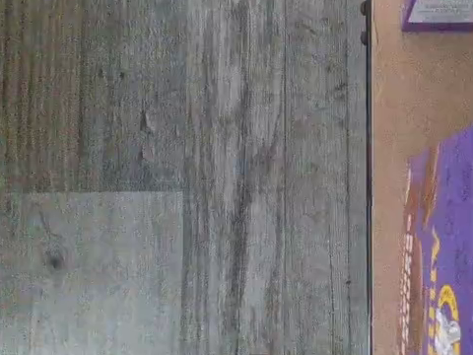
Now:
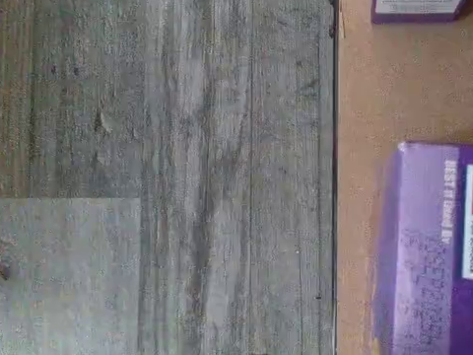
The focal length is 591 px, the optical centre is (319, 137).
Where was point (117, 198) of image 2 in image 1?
[161, 192]
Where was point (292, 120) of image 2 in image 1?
[322, 120]
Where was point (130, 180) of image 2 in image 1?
[173, 176]
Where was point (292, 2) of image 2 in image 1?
[321, 12]
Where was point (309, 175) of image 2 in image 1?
[338, 170]
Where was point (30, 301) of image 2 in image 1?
[78, 288]
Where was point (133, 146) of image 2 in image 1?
[176, 144]
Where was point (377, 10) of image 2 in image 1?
[411, 19]
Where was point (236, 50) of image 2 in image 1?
[271, 56]
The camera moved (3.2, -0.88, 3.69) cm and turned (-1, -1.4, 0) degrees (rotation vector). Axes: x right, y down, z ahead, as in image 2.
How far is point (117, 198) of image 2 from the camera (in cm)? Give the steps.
Match in image 1: (161, 192)
Lens distortion: small
Without the rotation = (161, 192) rotated by (1, 1.4, 0) degrees = (177, 181)
Shift in x = 177 − 117 = 60 px
Pixels from centre = 177 − 319 = -142 px
Depth = (focal length × move right − pixels from centre × move ahead) ÷ shift = (591 × 3.2 − (-142) × 3.69) ÷ 60 = (1891.2 − (-523.98)) ÷ 60 = 2415.18 ÷ 60 = 40.3 cm
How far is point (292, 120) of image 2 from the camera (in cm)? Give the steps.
Match in image 1: (322, 120)
Lens distortion: small
Without the rotation = (322, 120) rotated by (1, 1.4, 0) degrees = (336, 110)
Shift in x = 336 − 292 = 44 px
Pixels from centre = 336 − 319 = 17 px
Depth = (focal length × move right − pixels from centre × move ahead) ÷ shift = (591 × 3.2 − 17 × 3.69) ÷ 44 = (1891.2 − 62.73) ÷ 44 = 1828.47 ÷ 44 = 41.6 cm
